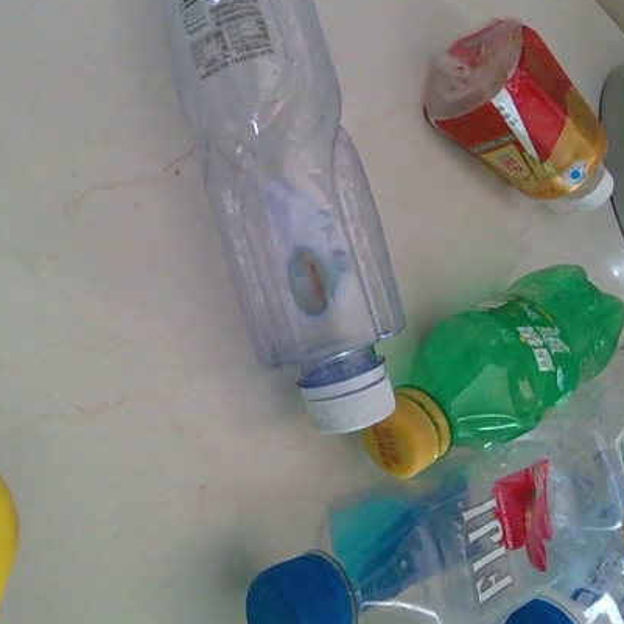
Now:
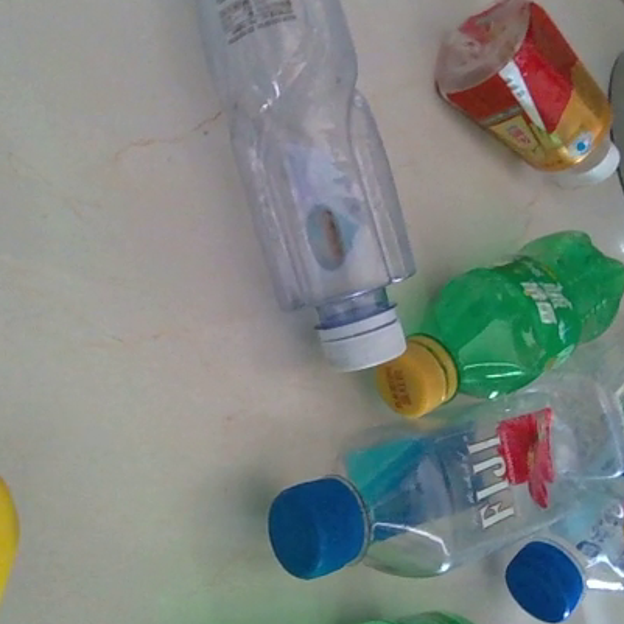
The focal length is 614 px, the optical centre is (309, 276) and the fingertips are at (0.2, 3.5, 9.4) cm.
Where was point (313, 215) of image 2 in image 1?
[295, 264]
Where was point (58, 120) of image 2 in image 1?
[9, 166]
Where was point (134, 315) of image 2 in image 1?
[97, 379]
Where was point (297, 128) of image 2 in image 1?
[277, 172]
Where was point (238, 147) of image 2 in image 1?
[212, 189]
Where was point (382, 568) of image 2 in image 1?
out of view
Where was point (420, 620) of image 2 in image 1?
out of view
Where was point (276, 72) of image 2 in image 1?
[253, 111]
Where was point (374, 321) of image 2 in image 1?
[361, 380]
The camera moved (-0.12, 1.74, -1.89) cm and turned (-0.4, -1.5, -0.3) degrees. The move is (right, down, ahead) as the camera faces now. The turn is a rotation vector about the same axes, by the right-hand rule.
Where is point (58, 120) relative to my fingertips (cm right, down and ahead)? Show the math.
Match in image 1: (9, 166)
Lens distortion: small
Without the rotation = (9, 166) rotated by (0.4, 1.5, 0.3) degrees = (29, 161)
Shift in y = 161 - 120 = 41 px
Pixels from centre = 161 - 276 = -115 px
Depth = (focal length · move down - pixels from centre · move ahead) / shift = (614 · 1.74 - (-115) · (-1.89)) / 41 = (1068.36 - 217.35) / 41 = 851.01 / 41 = 20.8 cm
Right of the camera = (x - centre x) · depth / focal length = (58 - 309) · 20.8 / 614 = -8.5 cm
Down from the camera = (y - centre y) · depth / focal length = (120 - 276) · 20.8 / 614 = -5.3 cm
Offset = (right, down, depth) - fingertips = (-8.5, -5.3, 20.8) - (0.2, 3.5, 9.4) = (-8.7, -8.8, 11.4) cm
Between the fingers? no
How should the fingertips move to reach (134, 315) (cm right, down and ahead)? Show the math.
Match in image 1: (97, 379)
Lens distortion: small
Without the rotation = (97, 379) rotated by (0.4, 1.5, 0.3) degrees = (115, 373)
Shift in y = 373 - 315 = 58 px
Pixels from centre = 373 - 276 = 97 px
Depth = (focal length · move down - pixels from centre · move ahead) / shift = (614 · 1.74 - 97 · (-1.89)) / 58 = (1068.36 - (-183.33)) / 58 = 1251.69 / 58 = 21.6 cm
Right of the camera = (x - centre x) · depth / focal length = (134 - 309) · 21.6 / 614 = -6.2 cm
Down from the camera = (y - centre y) · depth / focal length = (315 - 276) · 21.6 / 614 = 1.4 cm
Offset = (right, down, depth) - fingertips = (-6.2, 1.4, 21.6) - (0.2, 3.5, 9.4) = (-6.4, -2.1, 12.2) cm
Between the fingers? no
